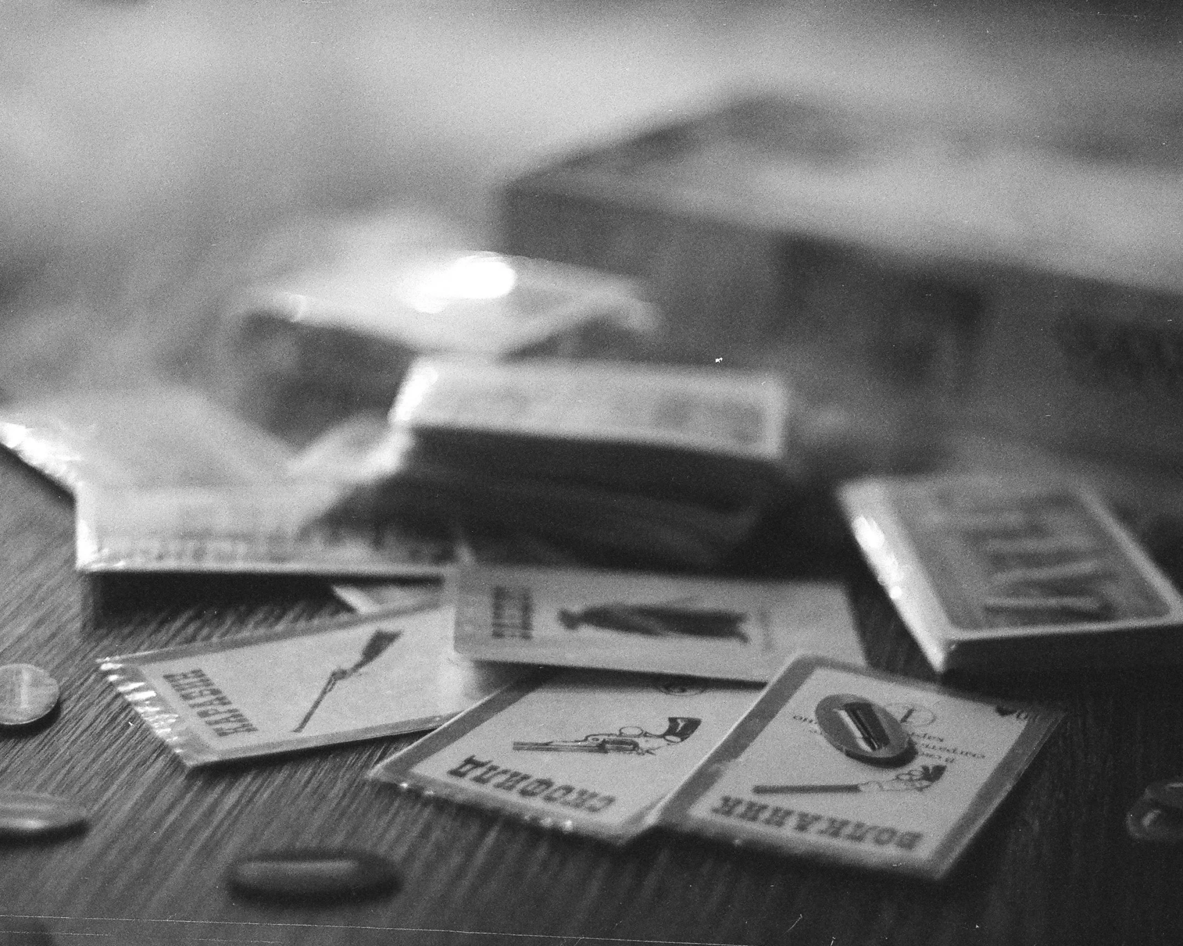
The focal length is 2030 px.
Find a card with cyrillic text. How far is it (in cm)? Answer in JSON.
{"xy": [304, 685], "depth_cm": 43.3}
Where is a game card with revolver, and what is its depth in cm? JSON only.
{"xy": [576, 748], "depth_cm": 41.0}
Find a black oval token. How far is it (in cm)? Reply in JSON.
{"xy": [313, 875], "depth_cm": 36.9}
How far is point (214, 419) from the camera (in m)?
0.58
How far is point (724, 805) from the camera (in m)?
0.39
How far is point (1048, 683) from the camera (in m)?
0.45
